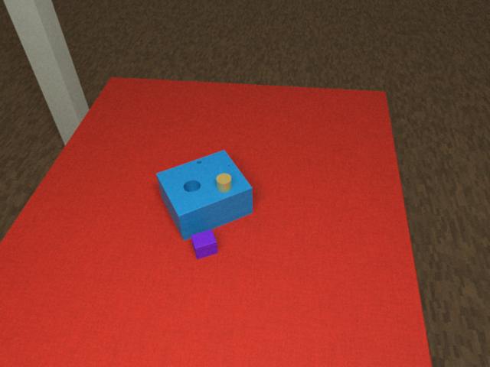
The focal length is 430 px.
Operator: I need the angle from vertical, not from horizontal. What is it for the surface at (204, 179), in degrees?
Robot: 90 deg
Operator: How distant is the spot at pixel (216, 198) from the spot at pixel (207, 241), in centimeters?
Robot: 8 cm
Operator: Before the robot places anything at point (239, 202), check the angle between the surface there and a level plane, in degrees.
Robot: 90 deg
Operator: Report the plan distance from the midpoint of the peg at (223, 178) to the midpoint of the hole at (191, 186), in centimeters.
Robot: 7 cm
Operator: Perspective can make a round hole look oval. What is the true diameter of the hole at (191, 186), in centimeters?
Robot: 3 cm
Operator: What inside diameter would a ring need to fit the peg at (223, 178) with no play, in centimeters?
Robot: 3 cm
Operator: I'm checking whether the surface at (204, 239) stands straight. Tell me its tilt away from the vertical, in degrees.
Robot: 90 deg
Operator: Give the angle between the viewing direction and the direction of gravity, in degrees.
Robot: 45 deg
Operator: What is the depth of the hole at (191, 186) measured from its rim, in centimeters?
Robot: 3 cm
